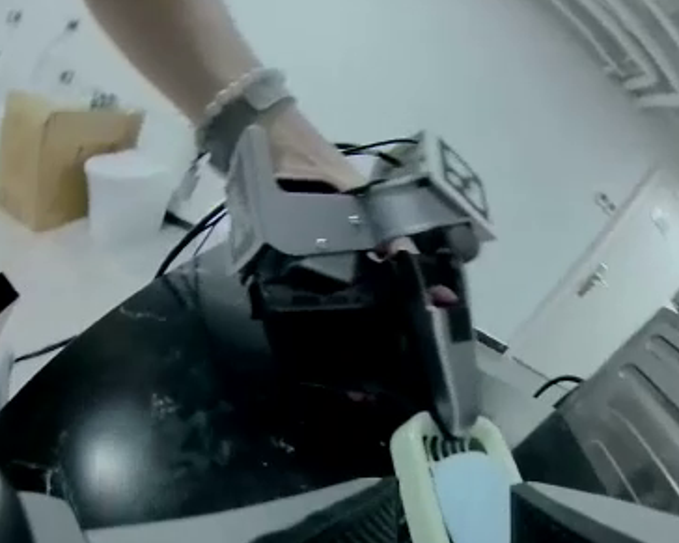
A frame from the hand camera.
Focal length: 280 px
Report the depth value at pixel <409, 510>. (Unit: feet) Answer in JSON. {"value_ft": 0.4}
Check the photo: how much farther is pixel <618, 323> than pixel <616, 112>? (Unit: feet) Answer in JSON. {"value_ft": 1.2}
depth of pixel <564, 103>
(Unit: feet) Answer in JSON. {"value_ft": 4.8}
Work out how far pixel <642, 312> is from the camera's viewpoint. (Unit: feet) Answer in JSON. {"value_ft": 5.3}
Estimate depth: pixel <582, 325>. (Unit: feet) Answer in JSON. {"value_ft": 5.9}
